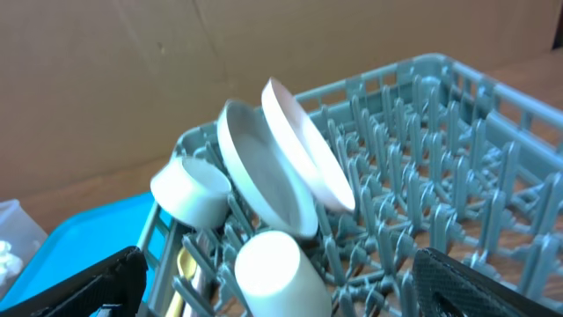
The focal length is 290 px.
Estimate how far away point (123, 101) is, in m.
0.640
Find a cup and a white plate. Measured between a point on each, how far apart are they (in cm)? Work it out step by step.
Cup: pixel (278, 278), depth ~ 21.5 cm
White plate: pixel (266, 194), depth ~ 27.9 cm
Difference across the image ~ 5.7 cm
Depth difference = 27.9 - 21.5 = 6.4 cm
Straight-line distance = sqrt(difference across the image**2 + depth difference**2) = sqrt(5.7**2 + 6.4**2) = 8.6 cm
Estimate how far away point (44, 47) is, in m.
0.573
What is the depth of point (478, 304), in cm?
6.5
